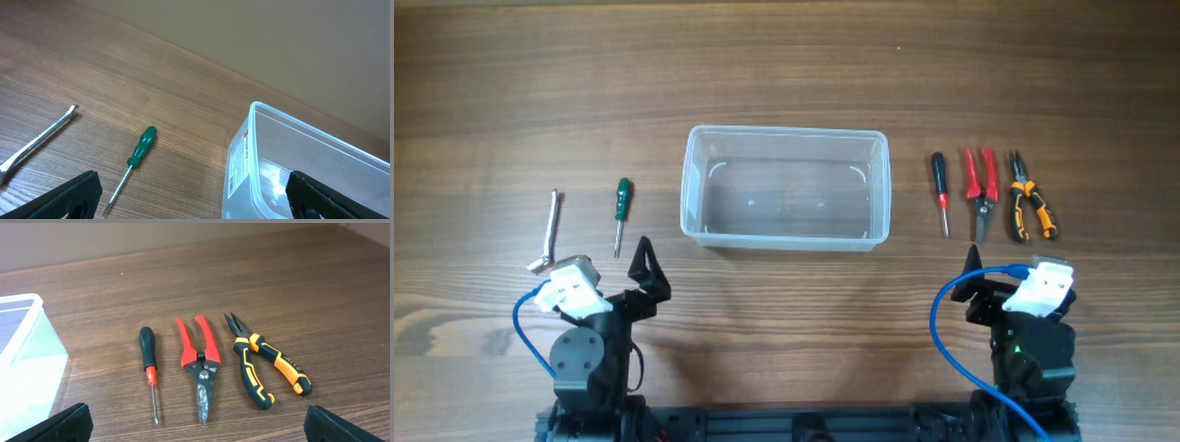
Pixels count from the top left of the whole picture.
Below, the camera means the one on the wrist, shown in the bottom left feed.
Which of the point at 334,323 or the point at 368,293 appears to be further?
the point at 368,293

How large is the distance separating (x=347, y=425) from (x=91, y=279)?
1.703 ft

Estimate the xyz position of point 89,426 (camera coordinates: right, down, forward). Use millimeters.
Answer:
(-45, 41, 95)

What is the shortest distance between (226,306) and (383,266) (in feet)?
1.153

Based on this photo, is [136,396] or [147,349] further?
[147,349]

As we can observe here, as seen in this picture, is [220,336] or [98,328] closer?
[220,336]

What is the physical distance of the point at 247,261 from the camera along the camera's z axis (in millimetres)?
498

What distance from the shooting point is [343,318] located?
0.340 metres

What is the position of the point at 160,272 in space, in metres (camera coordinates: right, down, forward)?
(-0.076, -0.130, 0.484)

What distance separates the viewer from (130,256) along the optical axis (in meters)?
0.556

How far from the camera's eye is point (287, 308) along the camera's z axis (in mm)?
366

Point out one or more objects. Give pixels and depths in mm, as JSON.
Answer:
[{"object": "black-and-red screwdriver", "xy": [149, 376], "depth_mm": 270}]

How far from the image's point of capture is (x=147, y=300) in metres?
0.409

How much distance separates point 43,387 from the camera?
24.7 centimetres

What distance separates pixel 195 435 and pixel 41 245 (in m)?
0.577

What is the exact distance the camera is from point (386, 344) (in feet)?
0.968

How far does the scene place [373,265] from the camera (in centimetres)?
45.1

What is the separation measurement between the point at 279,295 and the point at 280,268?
0.108 m
